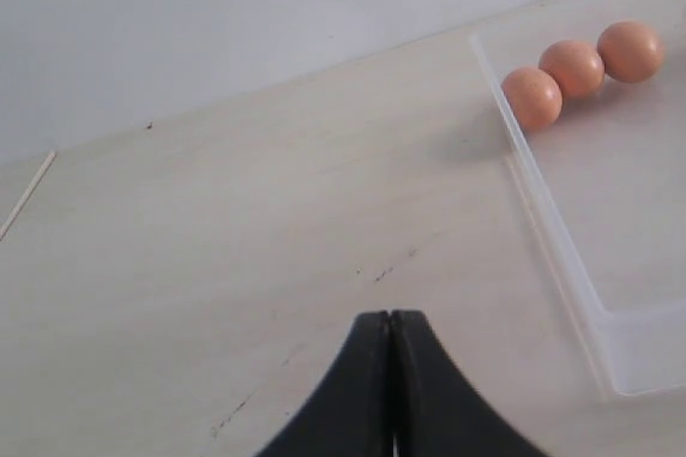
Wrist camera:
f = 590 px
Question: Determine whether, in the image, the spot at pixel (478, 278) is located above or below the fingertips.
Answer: The spot at pixel (478, 278) appears above the fingertips in the image.

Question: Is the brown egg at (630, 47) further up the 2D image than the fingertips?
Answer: Yes.

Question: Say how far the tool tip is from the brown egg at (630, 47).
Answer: 39.5 cm away.

